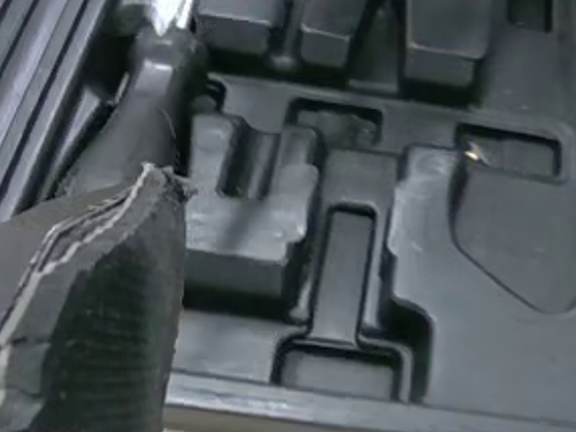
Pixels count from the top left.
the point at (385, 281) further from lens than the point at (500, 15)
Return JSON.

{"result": false}

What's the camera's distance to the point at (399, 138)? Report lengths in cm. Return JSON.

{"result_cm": 21.8}

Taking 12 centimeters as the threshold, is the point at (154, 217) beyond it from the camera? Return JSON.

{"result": false}

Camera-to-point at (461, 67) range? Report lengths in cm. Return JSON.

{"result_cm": 22.1}

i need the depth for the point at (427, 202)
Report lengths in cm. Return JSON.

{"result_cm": 19.7}

